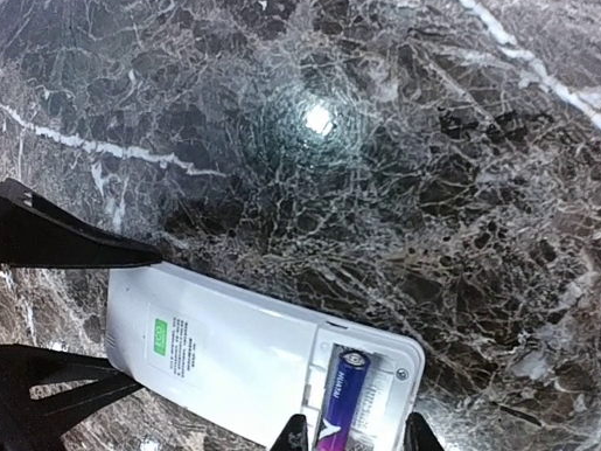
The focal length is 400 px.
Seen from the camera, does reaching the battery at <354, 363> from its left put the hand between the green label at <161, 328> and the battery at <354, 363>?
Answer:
yes
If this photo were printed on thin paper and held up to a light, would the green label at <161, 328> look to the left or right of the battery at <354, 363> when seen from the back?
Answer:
right
